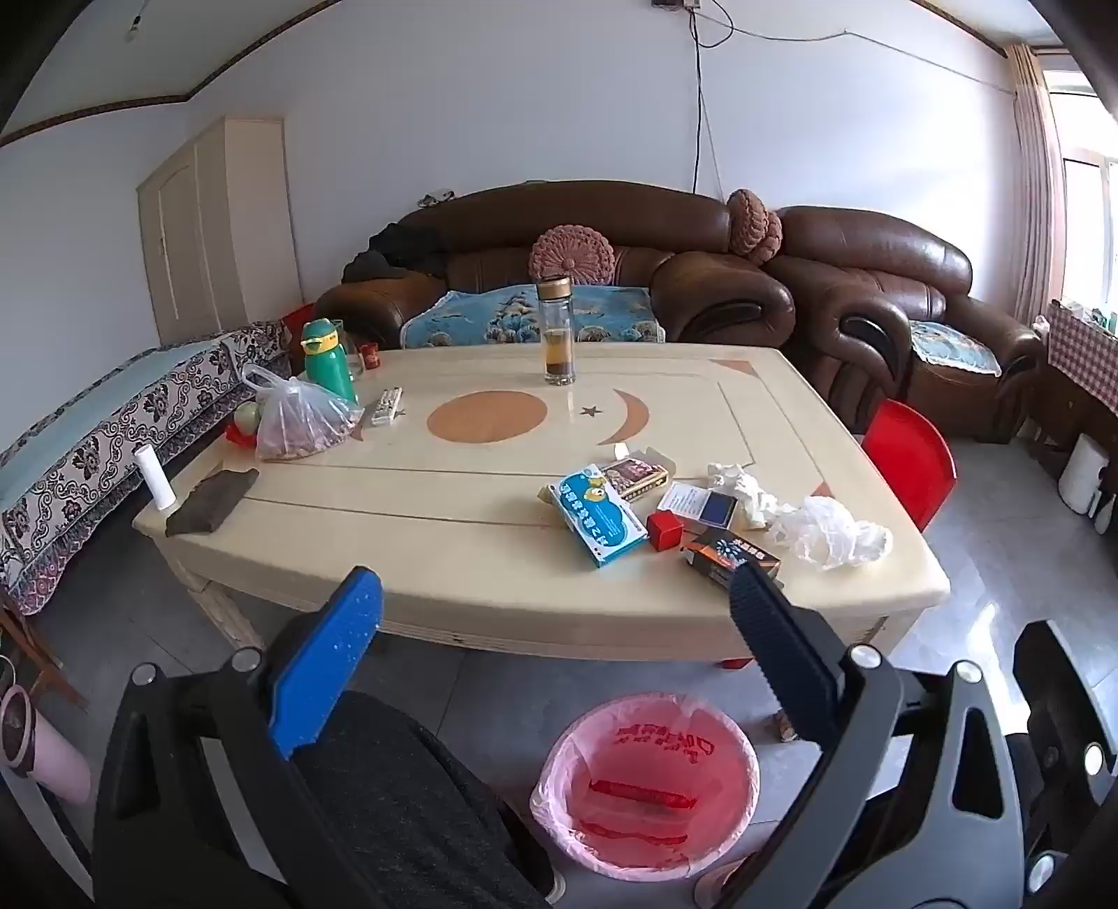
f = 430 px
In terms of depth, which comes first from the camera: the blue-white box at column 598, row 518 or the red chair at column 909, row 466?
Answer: blue-white box
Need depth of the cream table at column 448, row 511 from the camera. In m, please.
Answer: 0.52
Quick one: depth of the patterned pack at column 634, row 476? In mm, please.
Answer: 529
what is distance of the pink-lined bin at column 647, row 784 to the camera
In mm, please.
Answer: 540
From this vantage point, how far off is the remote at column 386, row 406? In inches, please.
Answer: 30
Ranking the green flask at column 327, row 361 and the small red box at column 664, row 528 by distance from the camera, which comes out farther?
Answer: green flask
